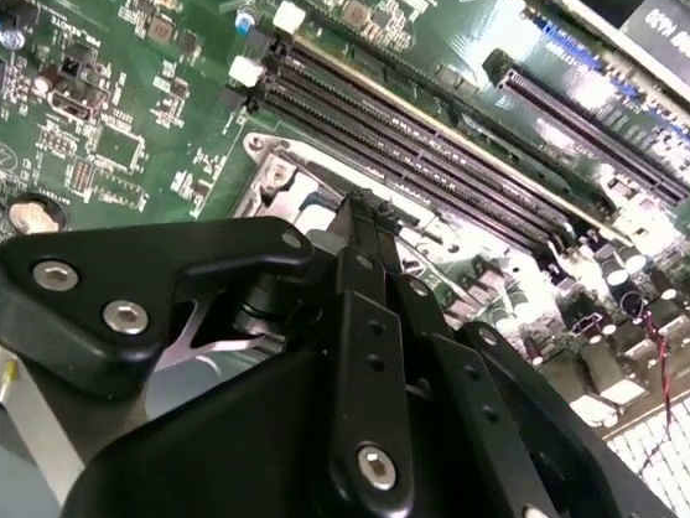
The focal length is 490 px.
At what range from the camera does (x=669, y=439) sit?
0.715 feet

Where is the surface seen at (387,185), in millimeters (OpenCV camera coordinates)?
(16, -29, 194)

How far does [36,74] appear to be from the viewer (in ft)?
0.547

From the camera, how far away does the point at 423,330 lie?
0.351 feet

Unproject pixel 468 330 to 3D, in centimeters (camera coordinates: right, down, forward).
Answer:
(3.0, 1.7, 11.9)

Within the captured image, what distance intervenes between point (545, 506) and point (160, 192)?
17.6 centimetres

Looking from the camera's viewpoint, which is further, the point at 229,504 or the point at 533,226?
the point at 533,226

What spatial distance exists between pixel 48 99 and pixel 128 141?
31 mm

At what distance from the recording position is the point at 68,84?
16.1 cm

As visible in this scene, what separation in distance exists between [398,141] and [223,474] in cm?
14.2

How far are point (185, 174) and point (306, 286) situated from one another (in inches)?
4.21

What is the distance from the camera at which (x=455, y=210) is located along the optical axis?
0.198 meters

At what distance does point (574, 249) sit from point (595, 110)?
0.053 meters

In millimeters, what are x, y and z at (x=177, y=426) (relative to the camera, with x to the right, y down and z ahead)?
(-22, 22, 63)

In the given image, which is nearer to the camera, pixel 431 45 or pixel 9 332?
pixel 9 332

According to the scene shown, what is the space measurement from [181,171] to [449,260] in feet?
0.388

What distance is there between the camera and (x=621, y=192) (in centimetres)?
19.5

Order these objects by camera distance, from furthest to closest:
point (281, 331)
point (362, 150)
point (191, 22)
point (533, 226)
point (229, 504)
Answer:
point (533, 226) → point (362, 150) → point (191, 22) → point (281, 331) → point (229, 504)

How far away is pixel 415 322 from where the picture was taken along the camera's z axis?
10.8 centimetres

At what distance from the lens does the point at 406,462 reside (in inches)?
2.59

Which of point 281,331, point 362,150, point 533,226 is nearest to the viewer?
point 281,331

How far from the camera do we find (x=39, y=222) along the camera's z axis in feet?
0.653

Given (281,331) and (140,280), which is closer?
(140,280)
